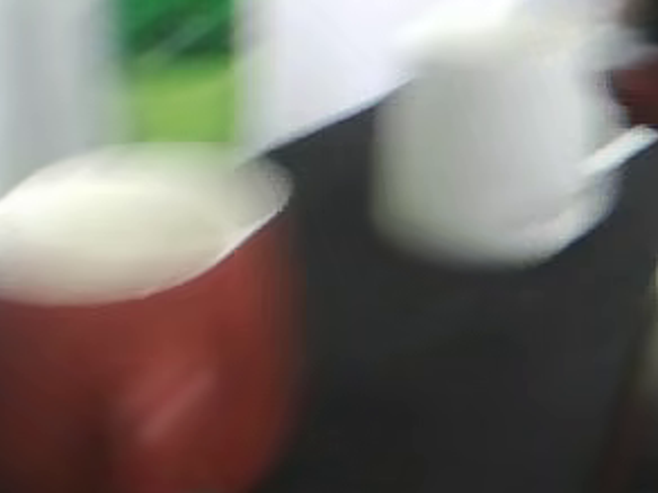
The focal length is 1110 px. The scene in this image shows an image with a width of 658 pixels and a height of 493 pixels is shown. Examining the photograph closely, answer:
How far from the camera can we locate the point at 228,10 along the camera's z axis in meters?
0.40

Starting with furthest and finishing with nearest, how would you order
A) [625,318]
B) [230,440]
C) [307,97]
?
1. [307,97]
2. [625,318]
3. [230,440]

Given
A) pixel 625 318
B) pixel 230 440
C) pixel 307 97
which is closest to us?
pixel 230 440

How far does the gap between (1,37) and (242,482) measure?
23.2 cm

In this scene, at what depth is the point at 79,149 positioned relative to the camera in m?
0.49

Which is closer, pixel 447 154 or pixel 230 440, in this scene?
pixel 230 440

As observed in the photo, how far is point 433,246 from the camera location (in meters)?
0.47

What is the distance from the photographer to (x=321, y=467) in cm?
32.9

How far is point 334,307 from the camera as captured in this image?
16.71 inches

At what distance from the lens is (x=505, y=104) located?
0.43 m

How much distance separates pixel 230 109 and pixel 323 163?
0.536 ft

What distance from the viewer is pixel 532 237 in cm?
45.4

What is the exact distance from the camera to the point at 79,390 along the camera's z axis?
0.26 meters

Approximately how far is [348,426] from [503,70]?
159 millimetres

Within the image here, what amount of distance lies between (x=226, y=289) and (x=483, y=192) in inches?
7.32

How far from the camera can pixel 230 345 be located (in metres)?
0.29

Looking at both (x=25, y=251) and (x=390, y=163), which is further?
(x=390, y=163)

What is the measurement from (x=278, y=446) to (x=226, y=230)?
0.249 feet

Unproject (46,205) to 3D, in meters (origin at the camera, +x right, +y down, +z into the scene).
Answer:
(-0.083, -0.012, 0.322)

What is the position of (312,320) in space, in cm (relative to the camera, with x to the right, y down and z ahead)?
(-0.6, 2.8, 41.3)

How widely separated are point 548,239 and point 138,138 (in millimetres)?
175

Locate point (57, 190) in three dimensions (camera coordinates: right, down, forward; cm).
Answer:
(-8.1, -1.7, 32.5)

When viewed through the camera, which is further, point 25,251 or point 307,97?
point 307,97
